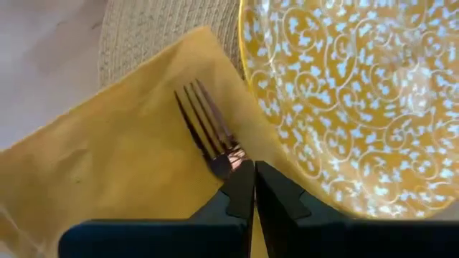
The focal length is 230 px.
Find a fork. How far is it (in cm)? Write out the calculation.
Location: (224, 160)
Opposite edges: (192, 139), (223, 121)
Size in the image = sqrt((223 - 192)^2 + (139 - 121)^2) = 36 px
True size ≈ 1.9 cm
Distance = focal length * true size / size in the image = 230 * 1.9 / 36 = 12.1 cm
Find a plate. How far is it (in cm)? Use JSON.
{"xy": [351, 63], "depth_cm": 16.6}
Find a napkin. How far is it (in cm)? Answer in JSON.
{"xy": [109, 165], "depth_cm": 10.3}
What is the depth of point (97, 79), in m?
0.115
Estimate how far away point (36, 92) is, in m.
0.107
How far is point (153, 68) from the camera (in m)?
0.114
